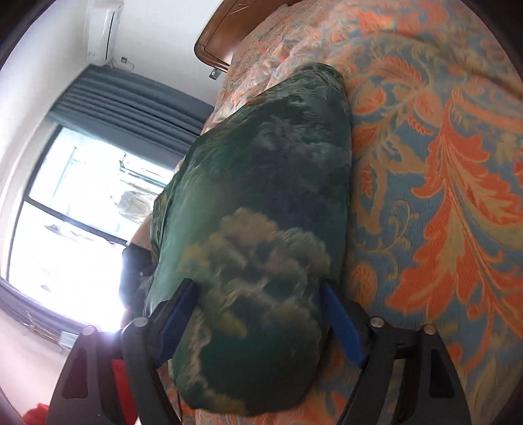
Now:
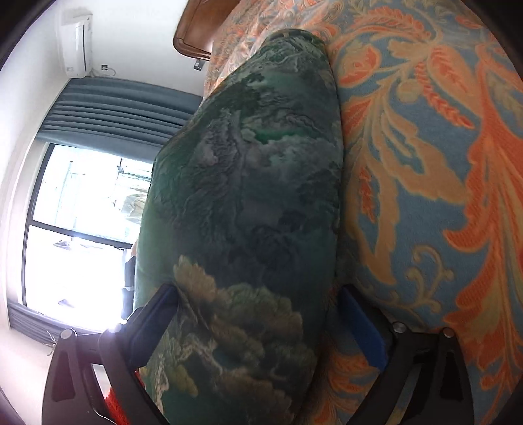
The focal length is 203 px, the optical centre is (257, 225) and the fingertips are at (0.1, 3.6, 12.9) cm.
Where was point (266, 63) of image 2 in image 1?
[302, 89]
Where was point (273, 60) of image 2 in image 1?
[307, 87]
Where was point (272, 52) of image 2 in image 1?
[305, 80]
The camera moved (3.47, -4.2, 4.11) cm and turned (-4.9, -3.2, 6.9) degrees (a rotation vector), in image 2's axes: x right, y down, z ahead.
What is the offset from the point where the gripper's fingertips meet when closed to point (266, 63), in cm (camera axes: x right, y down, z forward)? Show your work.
In image 1: (302, 89)
Lens distortion: too large to triangulate
Depth ≈ 11.1 cm
Right of the camera ≈ 0.6 cm
Down from the camera ≈ -11.7 cm
Offset = (right, down, depth) − fingertips = (0.6, -11.7, 11.1) − (0.1, 3.6, 12.9) = (0.5, -15.3, -1.8) cm
Would the fingertips close on that exact spot? no
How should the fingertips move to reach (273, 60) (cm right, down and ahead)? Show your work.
In image 1: (307, 87)
Lens distortion: too large to triangulate
Depth ≈ 11.2 cm
Right of the camera ≈ 1.2 cm
Down from the camera ≈ -12.2 cm
Offset = (right, down, depth) − fingertips = (1.2, -12.2, 11.2) − (0.1, 3.6, 12.9) = (1.1, -15.8, -1.7) cm
Would the fingertips close on that exact spot? no
